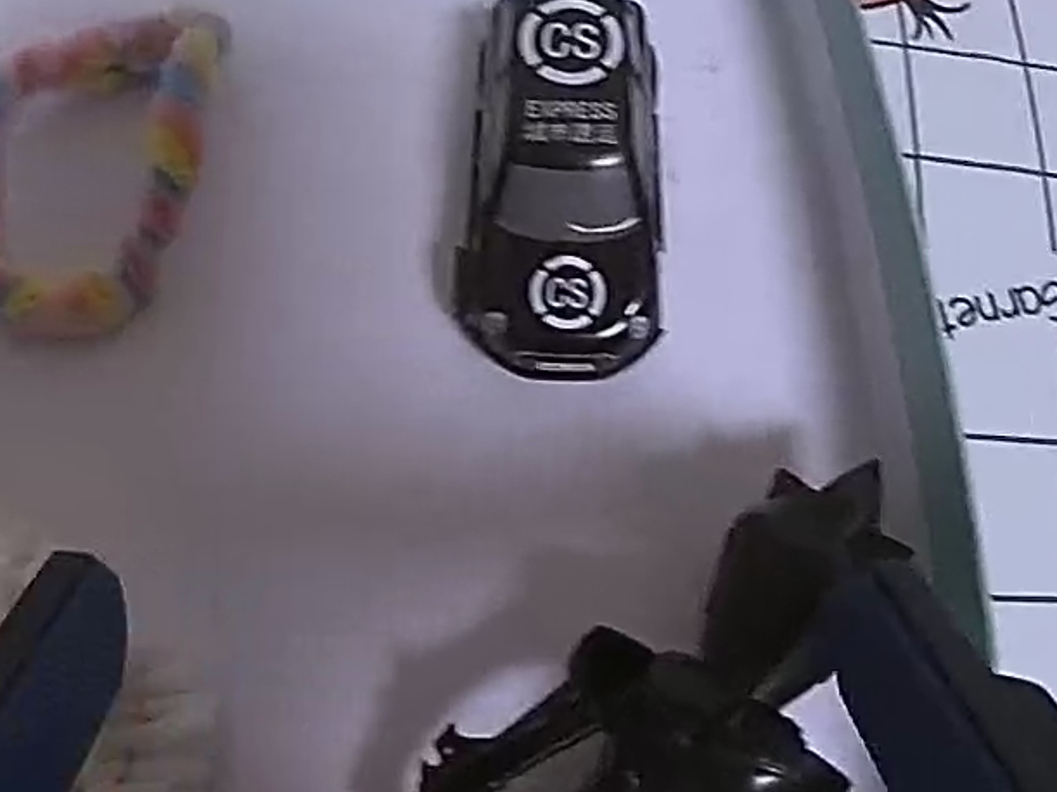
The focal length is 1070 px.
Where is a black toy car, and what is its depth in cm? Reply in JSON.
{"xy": [563, 191], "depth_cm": 17.0}
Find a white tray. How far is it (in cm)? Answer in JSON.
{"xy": [867, 130], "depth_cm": 18.1}
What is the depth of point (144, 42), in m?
0.213
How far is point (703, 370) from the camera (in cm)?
17.9
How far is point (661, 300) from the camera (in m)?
0.171
